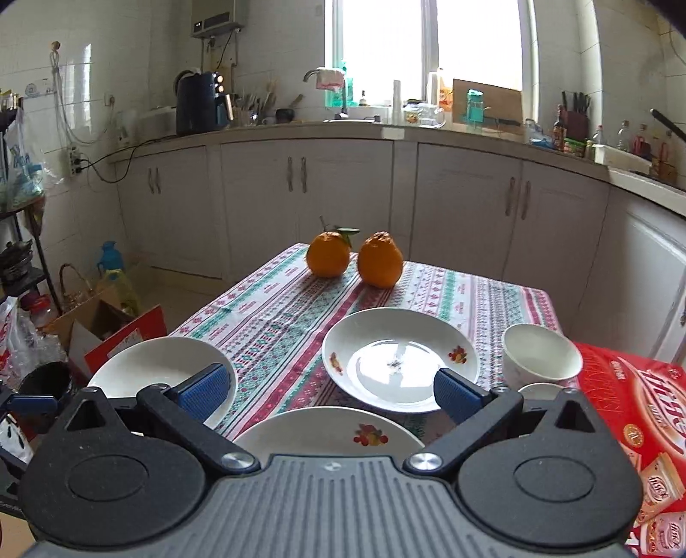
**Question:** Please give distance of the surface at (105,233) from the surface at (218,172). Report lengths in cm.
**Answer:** 87.1 centimetres

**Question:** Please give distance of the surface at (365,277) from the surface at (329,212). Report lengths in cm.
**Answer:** 75.3 centimetres

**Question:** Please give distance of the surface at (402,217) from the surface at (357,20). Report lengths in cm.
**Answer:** 122.6 centimetres

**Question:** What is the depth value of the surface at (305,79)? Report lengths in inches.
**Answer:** 48.4 inches

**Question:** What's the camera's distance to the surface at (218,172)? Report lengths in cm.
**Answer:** 128.9 centimetres

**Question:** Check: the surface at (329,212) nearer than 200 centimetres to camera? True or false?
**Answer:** true

